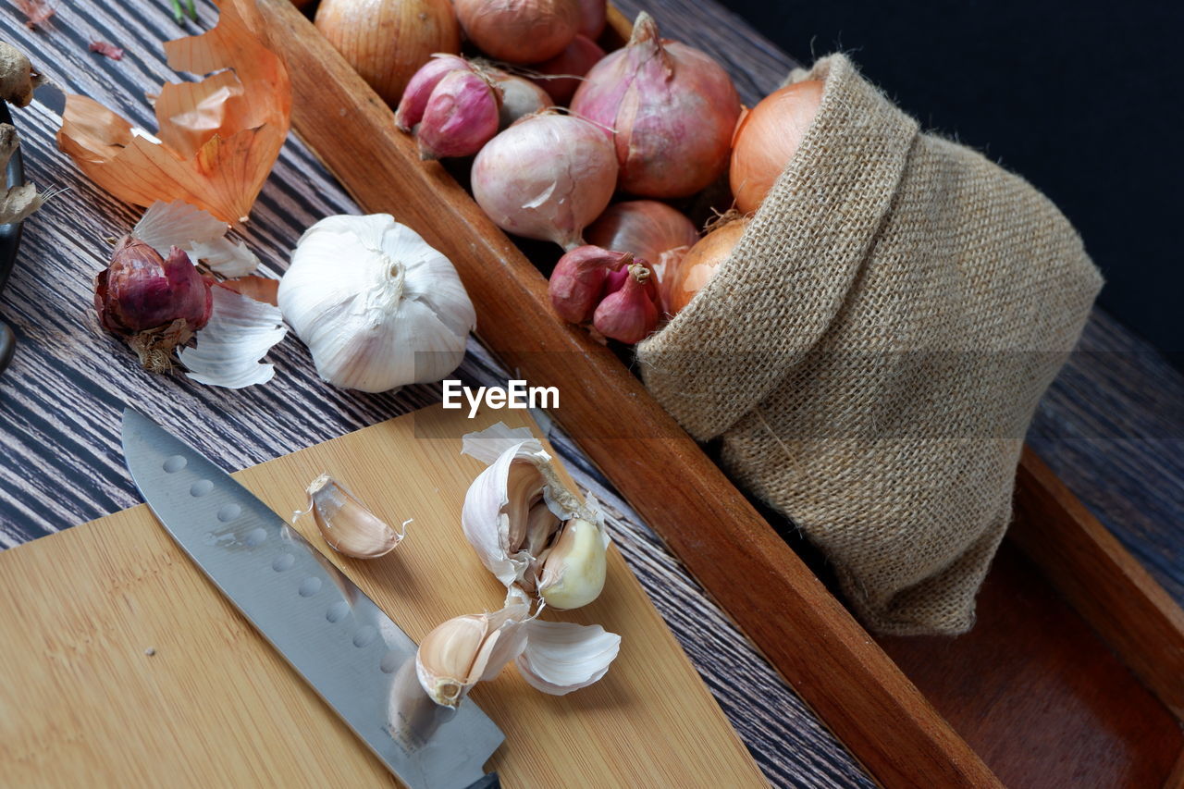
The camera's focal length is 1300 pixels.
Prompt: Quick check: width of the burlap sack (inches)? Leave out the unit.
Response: 5.3

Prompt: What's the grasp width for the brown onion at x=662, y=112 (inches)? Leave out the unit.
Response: 2.1

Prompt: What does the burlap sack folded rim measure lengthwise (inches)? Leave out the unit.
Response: 4.6

